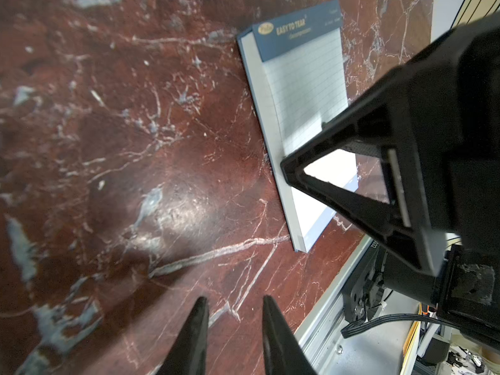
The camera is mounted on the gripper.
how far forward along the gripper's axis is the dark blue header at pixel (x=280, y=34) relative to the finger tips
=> 8.2 cm
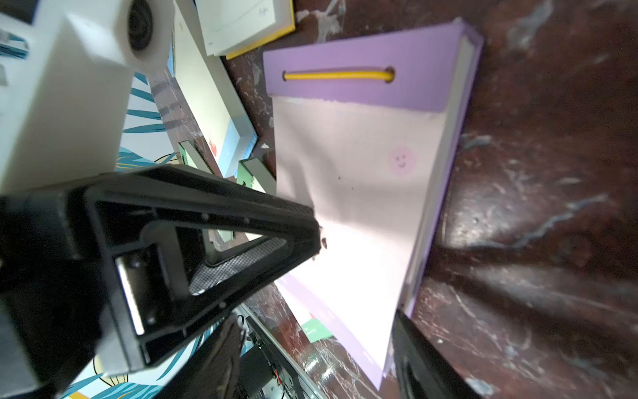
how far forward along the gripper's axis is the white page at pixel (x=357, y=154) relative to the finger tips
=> 2.4 cm
